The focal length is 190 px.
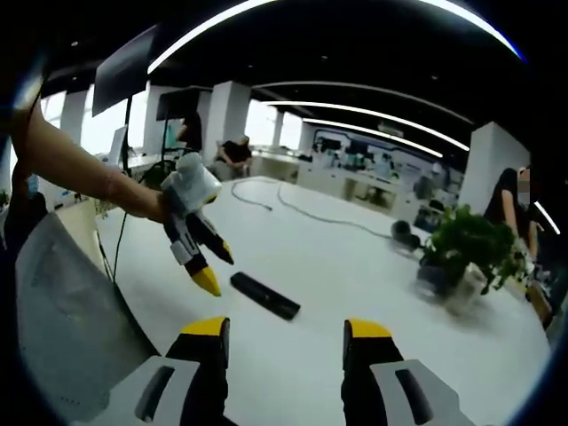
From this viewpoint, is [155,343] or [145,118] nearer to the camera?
[155,343]

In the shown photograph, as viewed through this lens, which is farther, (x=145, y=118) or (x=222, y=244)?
(x=145, y=118)

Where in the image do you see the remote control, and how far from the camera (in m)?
[264,296], 0.331 m

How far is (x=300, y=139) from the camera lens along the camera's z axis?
217.01 inches

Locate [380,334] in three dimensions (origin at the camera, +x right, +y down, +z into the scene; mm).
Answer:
(48, 53, 76)

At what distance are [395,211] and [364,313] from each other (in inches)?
97.65

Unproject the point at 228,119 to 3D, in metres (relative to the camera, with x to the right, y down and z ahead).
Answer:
(-1.145, -2.230, 3.222)

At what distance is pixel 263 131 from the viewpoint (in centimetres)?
485.6

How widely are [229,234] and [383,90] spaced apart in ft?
11.870

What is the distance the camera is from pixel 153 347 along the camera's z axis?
19.0 cm

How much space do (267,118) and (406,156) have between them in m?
4.283

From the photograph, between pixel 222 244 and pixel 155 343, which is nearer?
pixel 155 343

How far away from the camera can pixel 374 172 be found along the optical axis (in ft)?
15.575

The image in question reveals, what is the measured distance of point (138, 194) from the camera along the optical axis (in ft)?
0.680

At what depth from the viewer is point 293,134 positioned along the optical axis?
17.945 feet

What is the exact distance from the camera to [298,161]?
3094 millimetres

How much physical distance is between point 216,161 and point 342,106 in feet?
12.144

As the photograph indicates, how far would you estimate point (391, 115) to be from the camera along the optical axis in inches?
135.25
